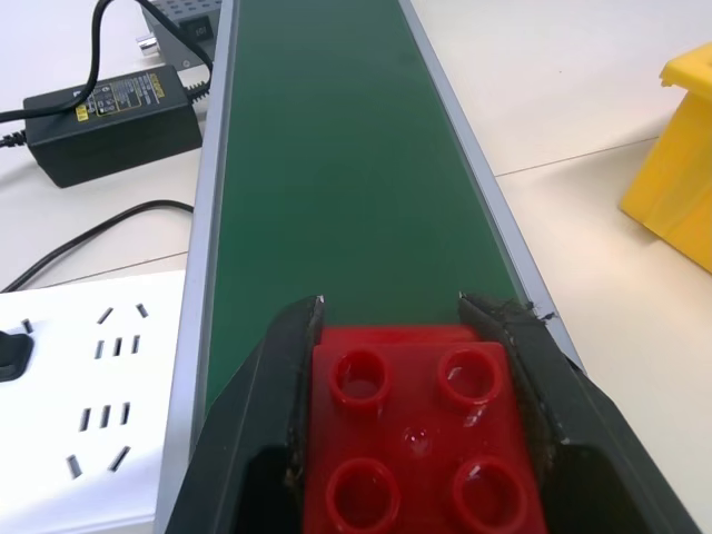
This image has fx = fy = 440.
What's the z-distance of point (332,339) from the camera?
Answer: About 9.3 centimetres.
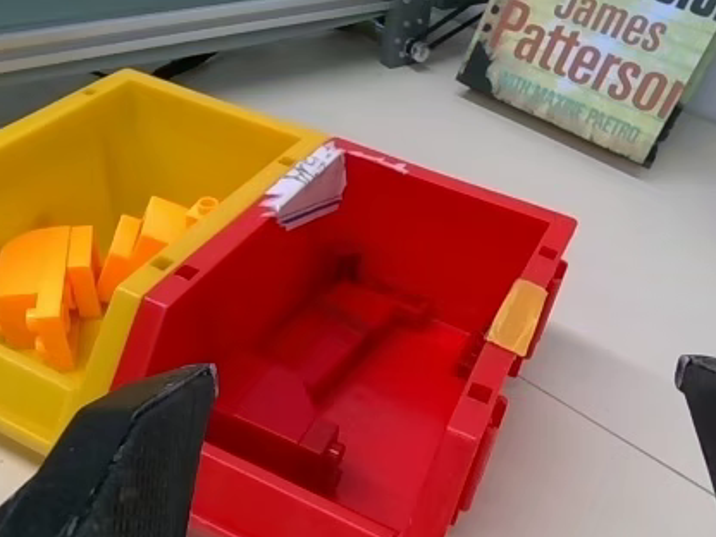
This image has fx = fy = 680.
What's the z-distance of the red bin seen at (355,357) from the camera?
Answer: About 31.3 centimetres.
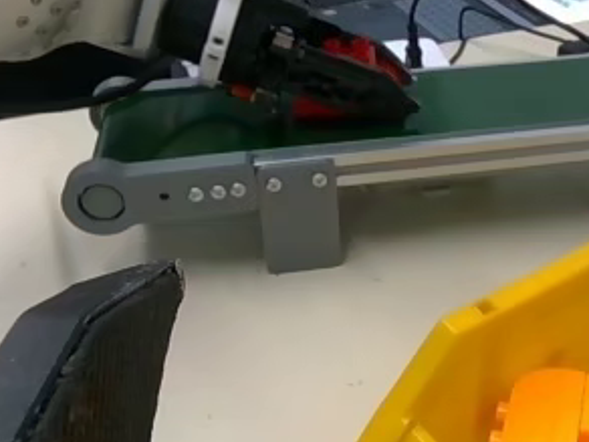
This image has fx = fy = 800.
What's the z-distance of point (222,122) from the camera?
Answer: About 46.5 centimetres.
